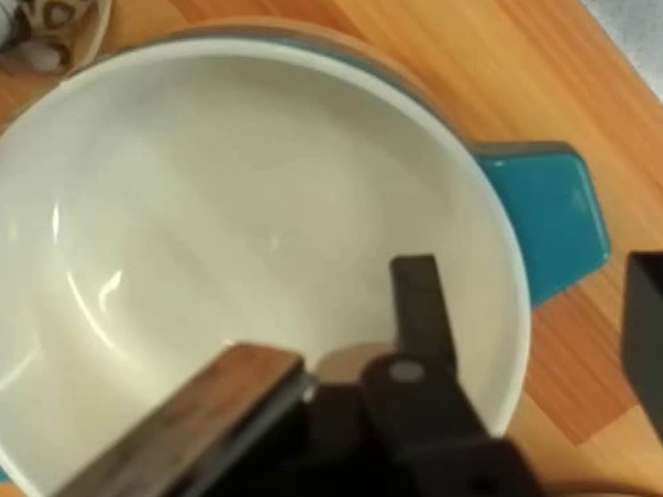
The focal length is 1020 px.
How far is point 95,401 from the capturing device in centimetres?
21.9

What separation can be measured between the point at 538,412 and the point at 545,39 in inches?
4.01

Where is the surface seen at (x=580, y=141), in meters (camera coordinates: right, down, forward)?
(0.063, -0.027, 0.254)

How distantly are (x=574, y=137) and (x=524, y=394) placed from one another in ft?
0.24

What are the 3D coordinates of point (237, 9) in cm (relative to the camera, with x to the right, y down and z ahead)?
(-2.3, -5.8, 24.7)

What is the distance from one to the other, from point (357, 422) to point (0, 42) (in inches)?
6.38

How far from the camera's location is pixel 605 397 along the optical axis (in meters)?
0.28

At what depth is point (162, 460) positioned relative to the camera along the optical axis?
0.357ft

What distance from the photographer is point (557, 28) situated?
0.802 ft

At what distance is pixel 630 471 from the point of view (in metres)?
0.28

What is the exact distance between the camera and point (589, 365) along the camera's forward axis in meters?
0.27

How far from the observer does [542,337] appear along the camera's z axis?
272 mm

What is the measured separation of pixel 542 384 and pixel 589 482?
0.107 ft

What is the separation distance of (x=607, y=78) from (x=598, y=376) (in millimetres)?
81

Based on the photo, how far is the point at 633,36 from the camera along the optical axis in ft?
2.72

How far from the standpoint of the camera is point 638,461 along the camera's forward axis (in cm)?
28.1

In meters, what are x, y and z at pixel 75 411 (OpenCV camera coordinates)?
(-0.052, 0.034, 0.215)
